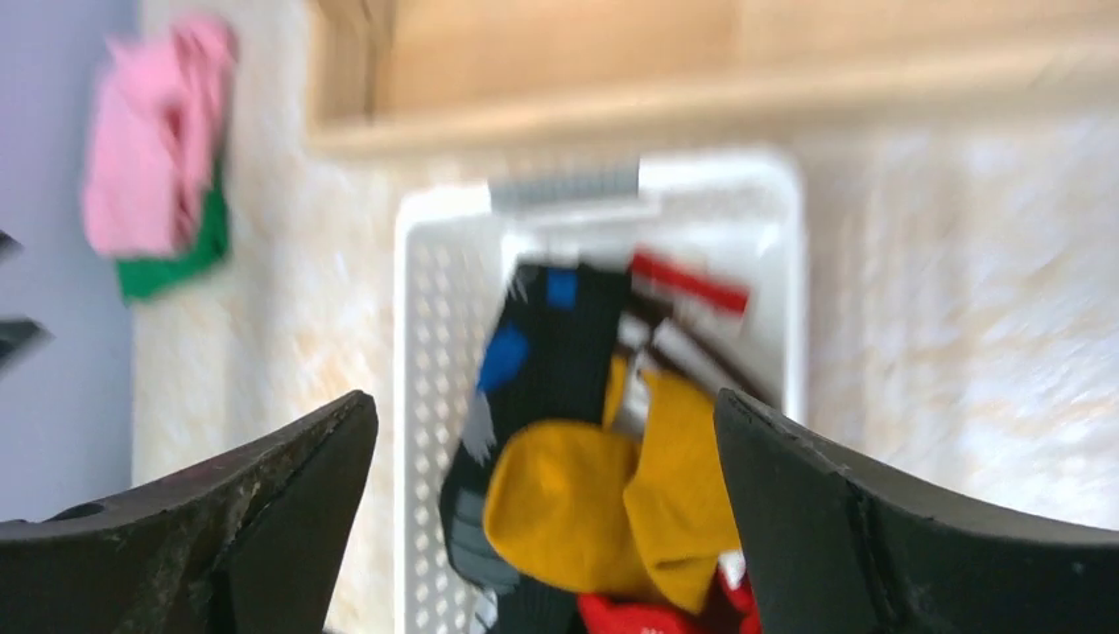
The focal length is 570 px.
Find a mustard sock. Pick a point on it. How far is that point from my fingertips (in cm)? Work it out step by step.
Where the fingertips would meet: pixel (544, 399), depth ≈ 14.9 cm
Mustard sock: pixel (553, 521), depth ≈ 27.4 cm
Ahead = object depth − fingertip depth = 27.4 − 14.9 = 12.5 cm
Right of the fingertips ≈ 0.1 cm
Down from the fingertips ≈ 7.6 cm
Straight-line distance = √(ahead² + right² + down²) = √(12.5² + 0.1² + 7.6²) = 14.6 cm
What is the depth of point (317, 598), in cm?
11.1
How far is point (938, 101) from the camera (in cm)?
22.7
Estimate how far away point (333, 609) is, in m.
0.473
